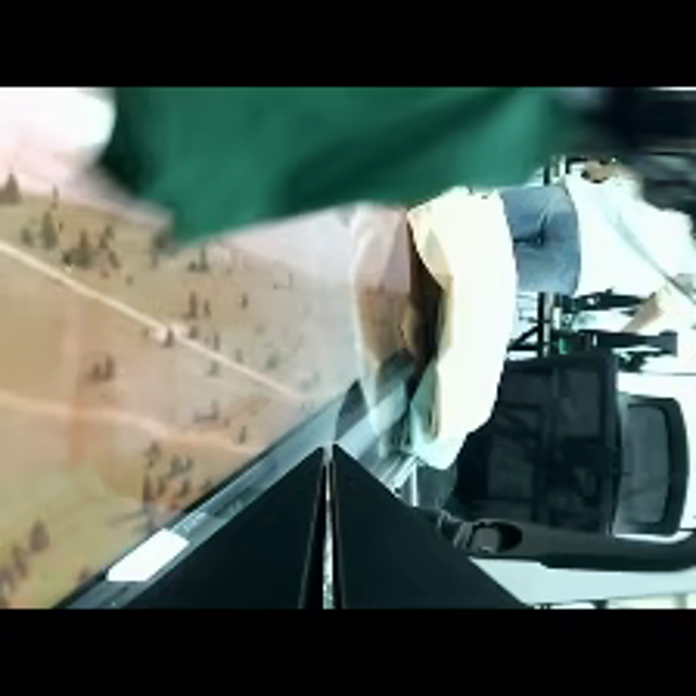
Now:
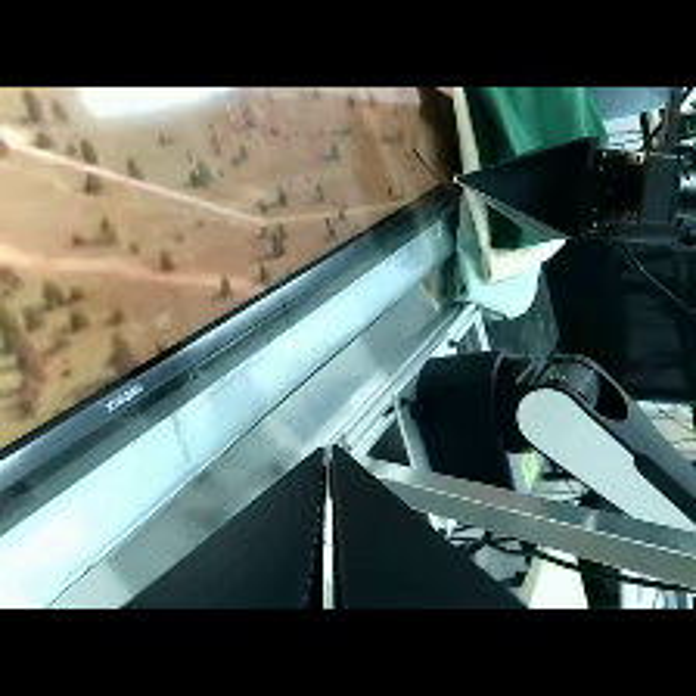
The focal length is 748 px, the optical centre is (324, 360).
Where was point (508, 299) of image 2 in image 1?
[439, 457]
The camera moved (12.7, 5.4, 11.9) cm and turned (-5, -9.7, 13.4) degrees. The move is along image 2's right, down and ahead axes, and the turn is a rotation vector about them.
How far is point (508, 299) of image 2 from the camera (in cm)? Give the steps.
Same point in image 1: (439, 457)
Lens distortion: small
With the camera's turn undone = (439, 457) rotated by (5, 9.7, -13.4) degrees = (584, 349)
Shift in x = 584 - 508 = 76 px
Pixels from centre = 584 - 324 = 260 px
Depth = (focal length * move right - pixels from centre * move ahead) / shift = (748 * 12.7 - 260 * 11.9) / 76 = (9499.6 - 3094) / 76 = 6405.6 / 76 = 84.3 cm
